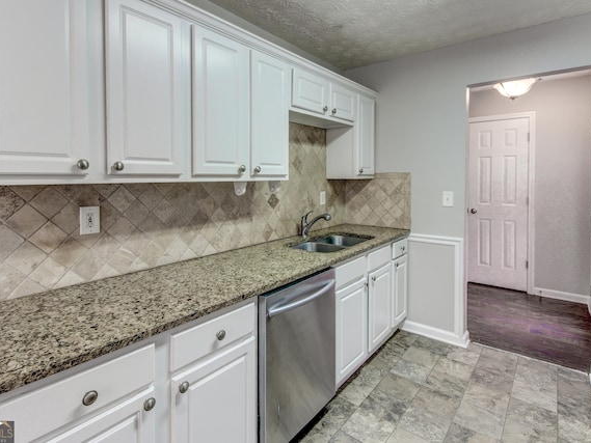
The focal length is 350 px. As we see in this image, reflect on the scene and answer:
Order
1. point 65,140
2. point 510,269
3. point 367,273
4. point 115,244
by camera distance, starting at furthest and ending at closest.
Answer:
point 510,269
point 367,273
point 115,244
point 65,140

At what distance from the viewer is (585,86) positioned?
12.3ft

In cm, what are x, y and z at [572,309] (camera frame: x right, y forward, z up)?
(288, 373, -92)

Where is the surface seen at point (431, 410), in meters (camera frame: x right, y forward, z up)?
(0.81, 2.11, -1.13)

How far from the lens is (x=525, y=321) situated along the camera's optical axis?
3.45 metres

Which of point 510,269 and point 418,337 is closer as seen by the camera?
point 418,337

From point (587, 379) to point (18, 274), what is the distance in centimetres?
339

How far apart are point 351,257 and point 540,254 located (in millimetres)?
3153

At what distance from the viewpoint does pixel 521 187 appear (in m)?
4.20

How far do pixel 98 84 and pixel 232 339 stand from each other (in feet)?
3.61

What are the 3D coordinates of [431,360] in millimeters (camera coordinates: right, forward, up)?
(1035, 2686, -1063)

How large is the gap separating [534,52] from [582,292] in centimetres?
279

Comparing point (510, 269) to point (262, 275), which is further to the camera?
point (510, 269)

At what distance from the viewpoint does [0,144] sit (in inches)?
39.7

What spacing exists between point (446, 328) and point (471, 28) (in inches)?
92.6

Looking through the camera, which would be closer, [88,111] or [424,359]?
[88,111]

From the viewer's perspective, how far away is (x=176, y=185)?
1.86 meters

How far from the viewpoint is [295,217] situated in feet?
9.18

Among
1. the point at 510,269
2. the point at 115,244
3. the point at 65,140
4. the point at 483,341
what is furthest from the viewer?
the point at 510,269

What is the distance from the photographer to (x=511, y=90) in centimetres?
349

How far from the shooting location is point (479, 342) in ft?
9.83

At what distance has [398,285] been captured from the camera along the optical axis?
295 centimetres

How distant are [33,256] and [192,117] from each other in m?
0.88
